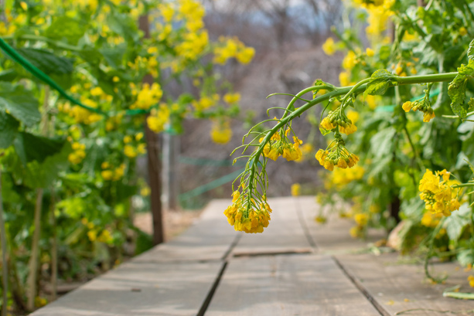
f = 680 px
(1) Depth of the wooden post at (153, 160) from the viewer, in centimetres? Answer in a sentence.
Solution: Relative to the camera, the wooden post at (153, 160) sits at a depth of 202.6 cm.
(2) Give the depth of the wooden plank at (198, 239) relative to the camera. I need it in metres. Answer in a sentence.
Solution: The wooden plank at (198, 239) has a depth from the camera of 1.908 m.
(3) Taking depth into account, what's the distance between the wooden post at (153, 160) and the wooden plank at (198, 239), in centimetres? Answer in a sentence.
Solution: A string stretched from the wooden post at (153, 160) to the wooden plank at (198, 239) would measure 29.0 cm.
